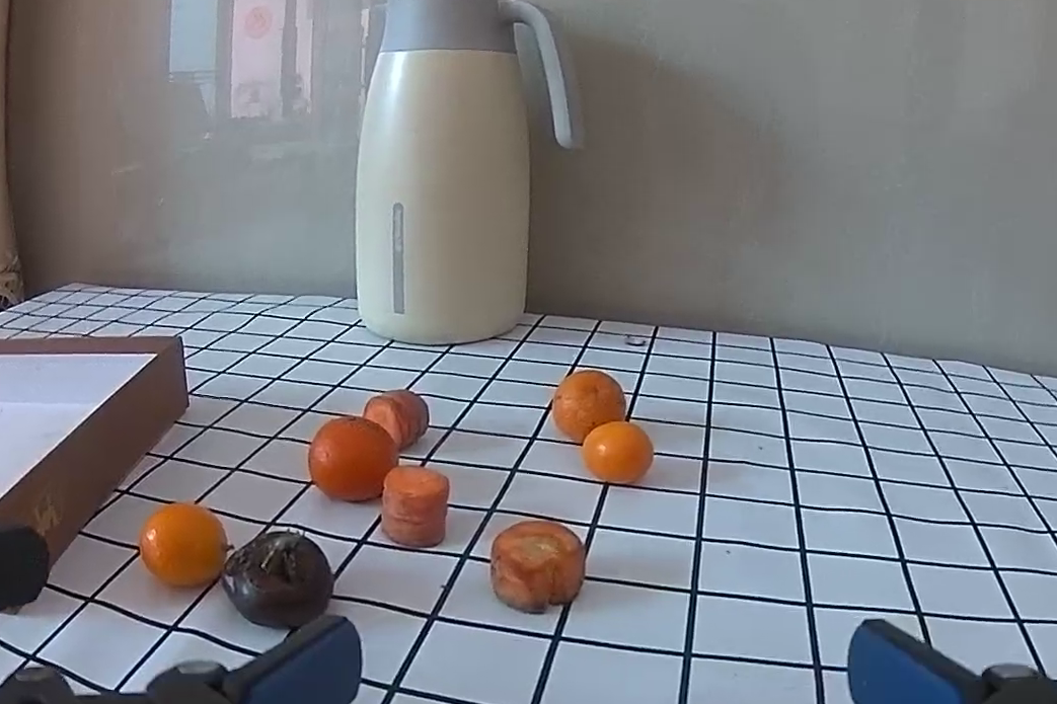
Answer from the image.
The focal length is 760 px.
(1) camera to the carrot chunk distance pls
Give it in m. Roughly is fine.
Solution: Roughly 0.28 m
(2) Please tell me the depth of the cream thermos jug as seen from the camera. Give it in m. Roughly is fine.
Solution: Roughly 0.49 m
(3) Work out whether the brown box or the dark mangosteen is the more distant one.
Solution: The brown box
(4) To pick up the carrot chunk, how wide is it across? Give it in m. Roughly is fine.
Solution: Roughly 0.04 m
